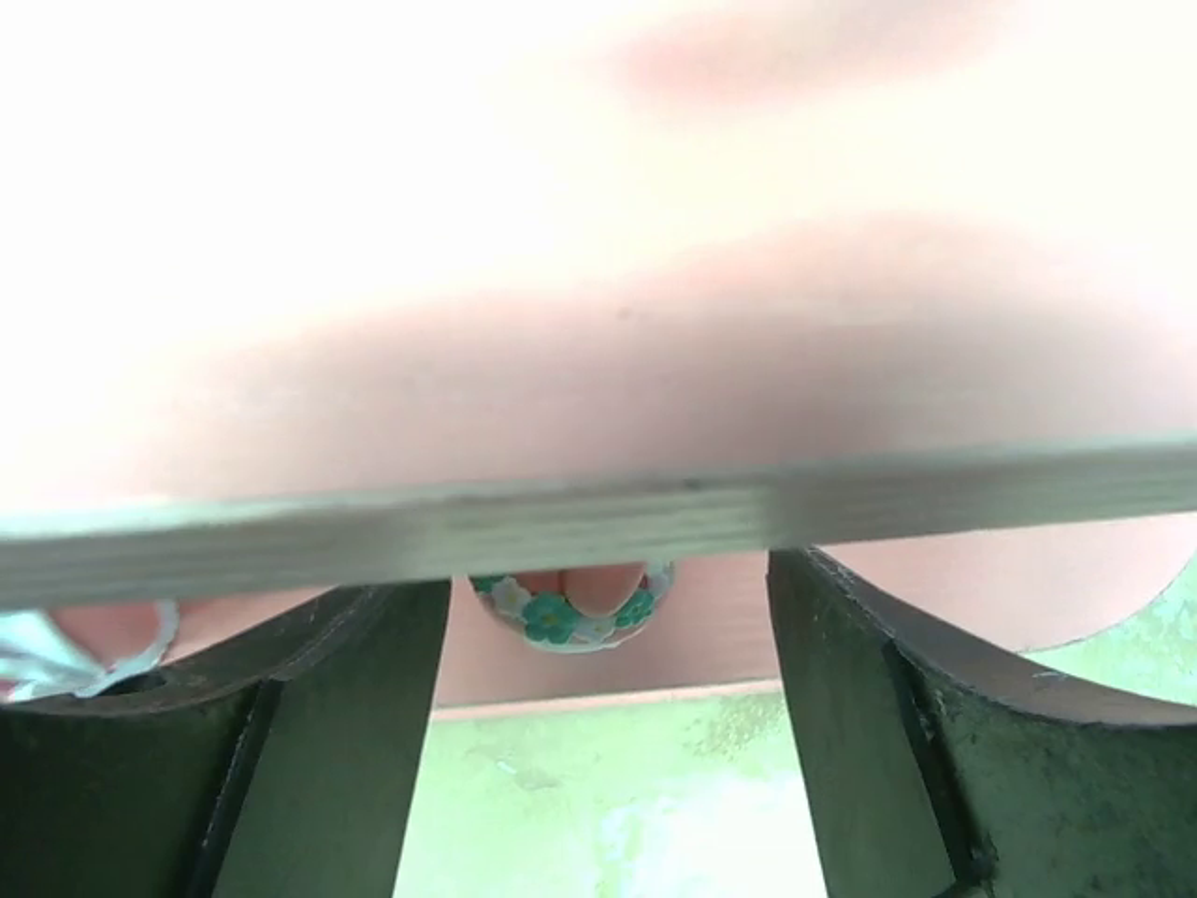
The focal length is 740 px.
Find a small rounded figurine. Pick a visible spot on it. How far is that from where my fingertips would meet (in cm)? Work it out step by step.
Where the fingertips would meet: at (606, 549), depth ≈ 14.9 cm
Small rounded figurine: at (580, 608), depth ≈ 13.9 cm
Ahead = object depth - fingertip depth = 13.9 - 14.9 = -1.0 cm
Right of the fingertips ≈ -0.5 cm
Down from the fingertips ≈ 1.0 cm
Total distance = √(ahead² + right² + down²) = √((-1.0)² + (-0.5)² + 1.0²) = 1.5 cm
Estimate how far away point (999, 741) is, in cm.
6.1
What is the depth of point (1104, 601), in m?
0.200
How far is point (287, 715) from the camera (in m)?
0.076
